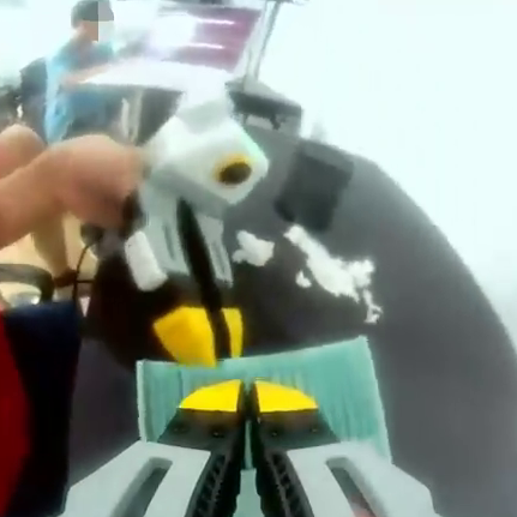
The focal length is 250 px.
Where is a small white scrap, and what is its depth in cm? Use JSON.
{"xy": [256, 251], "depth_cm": 26.1}
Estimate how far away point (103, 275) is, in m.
0.22
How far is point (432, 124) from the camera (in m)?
0.50
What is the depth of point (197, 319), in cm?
13.8
